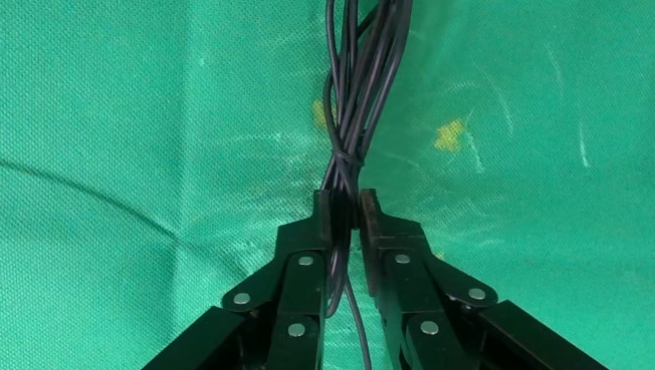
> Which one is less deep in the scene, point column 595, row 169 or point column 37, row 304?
point column 37, row 304
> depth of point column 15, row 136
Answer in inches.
about 6.1 inches
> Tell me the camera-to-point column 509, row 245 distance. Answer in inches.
about 8.3 inches
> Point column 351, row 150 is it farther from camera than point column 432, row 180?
no
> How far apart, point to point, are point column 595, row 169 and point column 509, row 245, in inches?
about 2.2 inches
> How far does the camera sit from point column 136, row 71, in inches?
about 6.3 inches
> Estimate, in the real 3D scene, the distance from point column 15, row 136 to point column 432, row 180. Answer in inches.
about 6.5 inches
